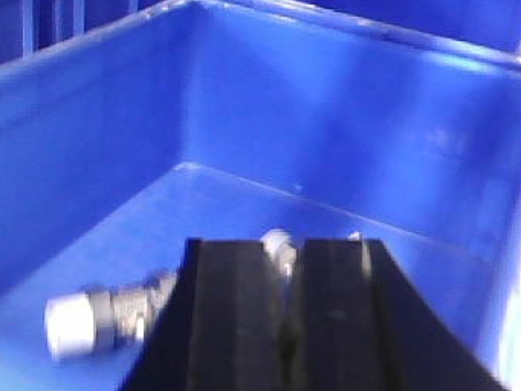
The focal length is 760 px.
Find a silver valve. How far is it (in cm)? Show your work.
Pixel: (109, 319)
Edge pixels: (106, 289), (119, 347)
Size in the image = √((119 - 106)² + (347 - 289)²) = 59 px
Actual size ≈ 3.4 cm
Depth = focal length × actual size / size in the image = 760 × 3.4 / 59 = 43.8 cm
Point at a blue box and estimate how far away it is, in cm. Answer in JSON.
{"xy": [330, 98], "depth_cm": 63.2}
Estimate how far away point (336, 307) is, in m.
0.098
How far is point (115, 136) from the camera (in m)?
0.579
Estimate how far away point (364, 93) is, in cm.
62.0
